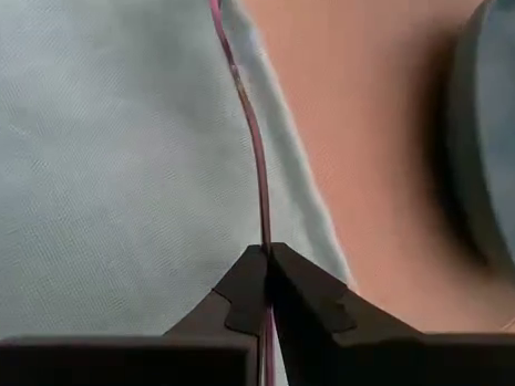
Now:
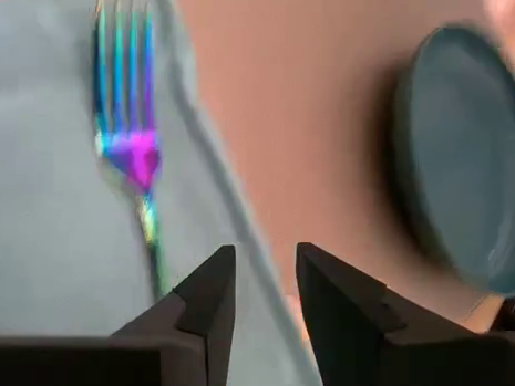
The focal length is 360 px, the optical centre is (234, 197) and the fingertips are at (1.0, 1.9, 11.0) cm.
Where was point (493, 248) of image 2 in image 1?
out of view
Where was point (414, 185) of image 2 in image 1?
[480, 167]
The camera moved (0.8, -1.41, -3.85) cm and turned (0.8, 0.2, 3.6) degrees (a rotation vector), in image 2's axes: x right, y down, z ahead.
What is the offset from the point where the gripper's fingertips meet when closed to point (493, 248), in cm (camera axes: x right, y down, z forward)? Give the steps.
In image 1: out of view, so can't triangulate
Estimated depth ≈ 28.3 cm
Right of the camera ≈ 20.6 cm
Down from the camera ≈ 4.1 cm
Offset = (right, down, depth) - fingertips = (20.6, 4.1, 28.3) - (1.0, 1.9, 11.0) = (19.6, 2.2, 17.3) cm
Between the fingers? no
